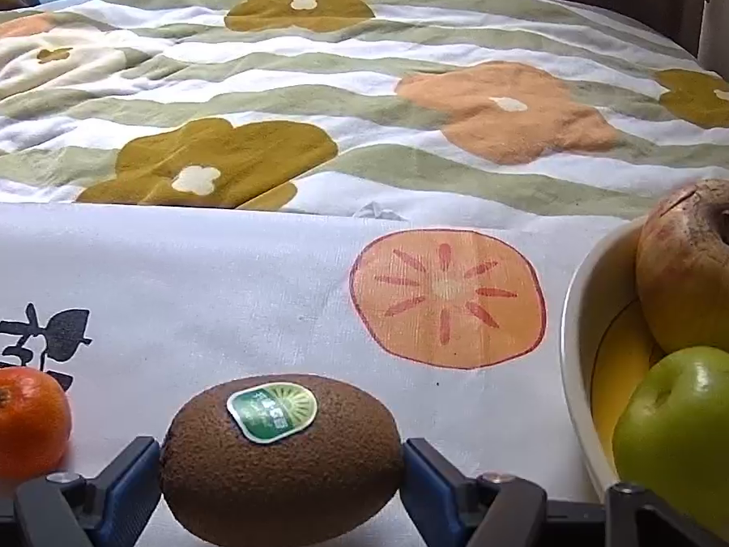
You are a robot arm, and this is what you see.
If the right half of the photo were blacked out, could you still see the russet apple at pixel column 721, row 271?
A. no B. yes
A. no
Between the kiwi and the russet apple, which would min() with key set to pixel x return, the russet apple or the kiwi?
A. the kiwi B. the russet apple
A. the kiwi
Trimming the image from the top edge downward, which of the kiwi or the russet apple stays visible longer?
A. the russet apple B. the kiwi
B. the kiwi
